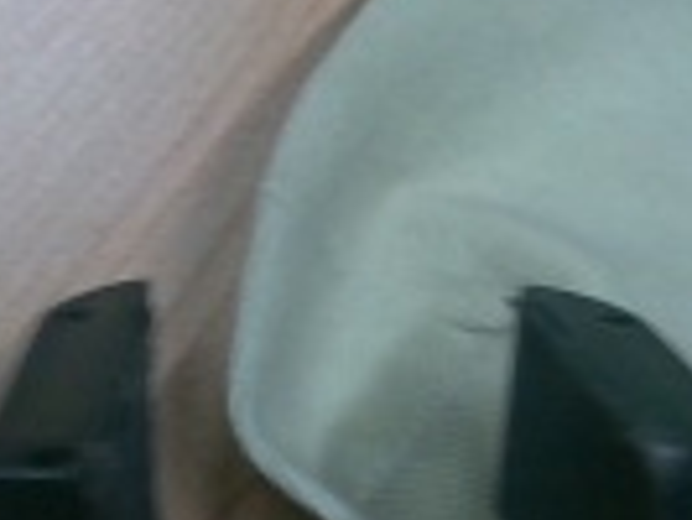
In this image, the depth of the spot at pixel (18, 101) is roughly 12.1cm.
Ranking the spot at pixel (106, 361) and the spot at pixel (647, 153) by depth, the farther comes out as the spot at pixel (647, 153).
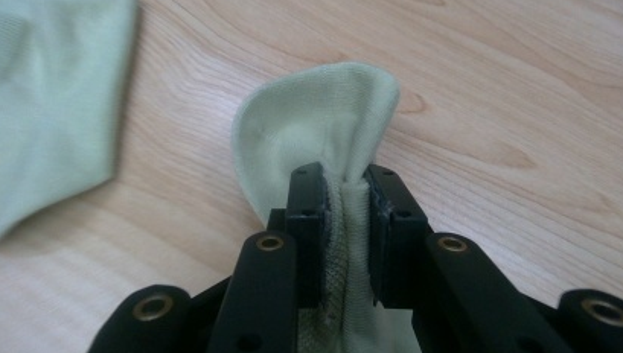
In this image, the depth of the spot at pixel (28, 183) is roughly 12.0cm.
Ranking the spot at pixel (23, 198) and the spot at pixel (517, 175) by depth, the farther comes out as the spot at pixel (517, 175).
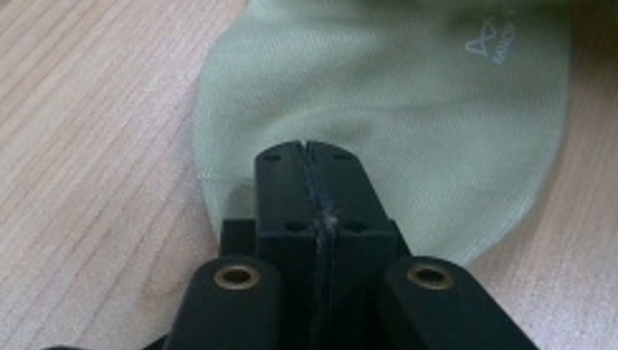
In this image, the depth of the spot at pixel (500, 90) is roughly 11.4cm.
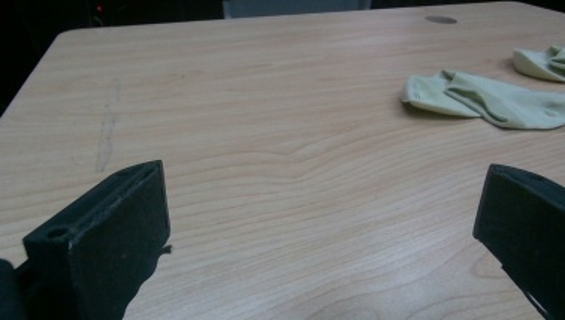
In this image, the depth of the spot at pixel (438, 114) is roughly 27.0cm.
